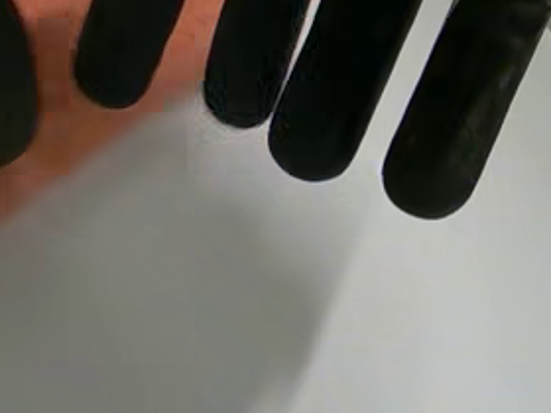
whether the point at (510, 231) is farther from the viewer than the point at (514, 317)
Yes.
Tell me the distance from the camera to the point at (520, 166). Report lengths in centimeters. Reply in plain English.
Looking through the camera, the point at (520, 166) is about 37.0 cm away.
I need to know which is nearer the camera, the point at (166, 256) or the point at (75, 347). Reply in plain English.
Of the point at (166, 256) and the point at (75, 347), nearest the camera position is the point at (75, 347).
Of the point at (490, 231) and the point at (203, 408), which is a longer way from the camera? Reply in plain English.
Between the point at (490, 231) and the point at (203, 408), the one lying at greater depth is the point at (490, 231).
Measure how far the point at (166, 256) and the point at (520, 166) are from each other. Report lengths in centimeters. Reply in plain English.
A straight line from the point at (166, 256) to the point at (520, 166) would be 23.0 cm long.
